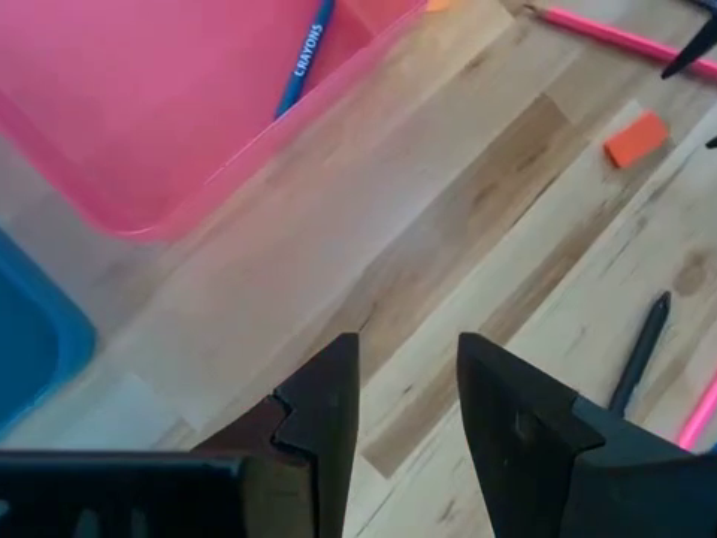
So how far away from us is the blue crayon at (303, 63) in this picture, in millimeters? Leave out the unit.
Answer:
257
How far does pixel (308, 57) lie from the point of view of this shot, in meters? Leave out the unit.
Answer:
0.258
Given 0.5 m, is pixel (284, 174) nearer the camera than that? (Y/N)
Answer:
Y
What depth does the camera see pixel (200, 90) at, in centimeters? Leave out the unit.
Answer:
25.4
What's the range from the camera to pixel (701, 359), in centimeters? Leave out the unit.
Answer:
29.7
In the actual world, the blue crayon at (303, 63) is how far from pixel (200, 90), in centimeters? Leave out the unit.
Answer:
5.6
